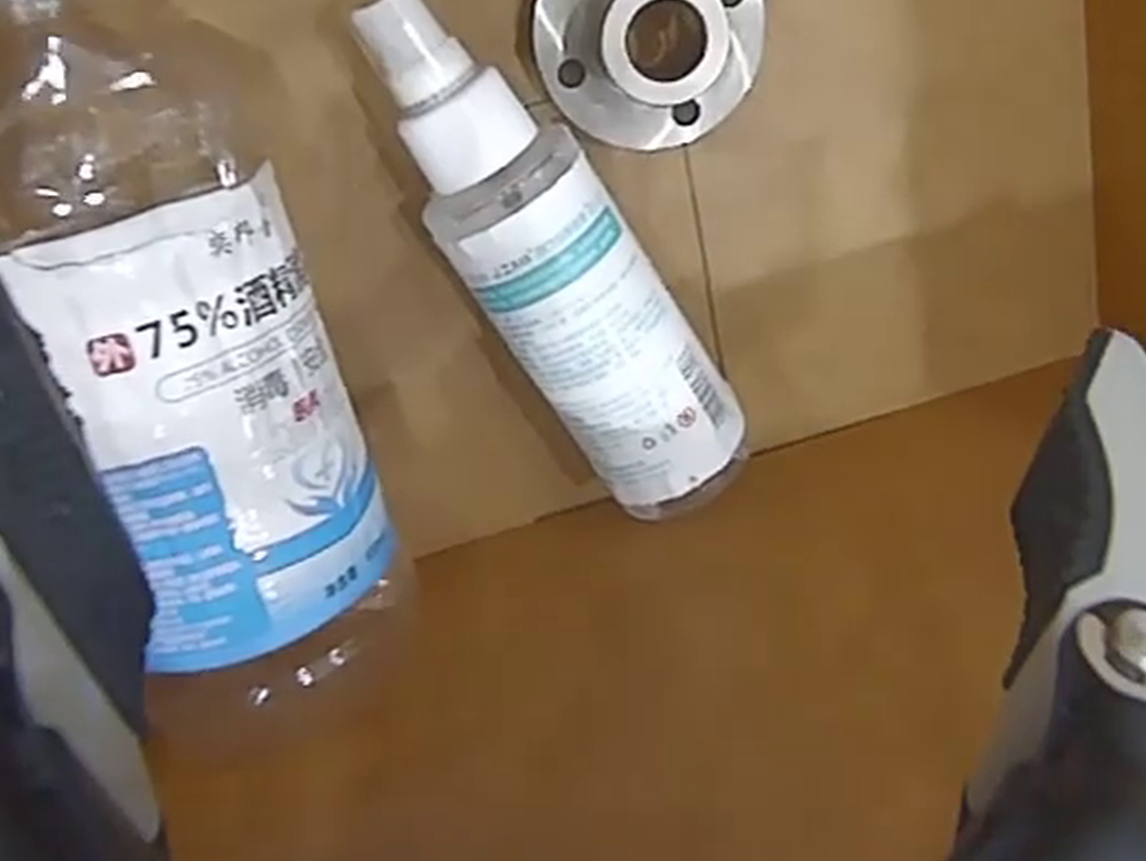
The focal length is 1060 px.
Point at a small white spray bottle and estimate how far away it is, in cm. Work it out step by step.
Pixel: (530, 229)
Endpoints: (375, 2), (714, 494)
Span in pixels = √((714 − 375)² + (494 − 2)²) = 597 px
True span ≈ 13.8 cm
Distance from the camera = focal length × true span / span in pixels = 1060 × 13.8 / 597 = 24.5 cm
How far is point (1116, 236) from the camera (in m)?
0.274
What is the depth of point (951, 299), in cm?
28.1
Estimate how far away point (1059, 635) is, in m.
0.083
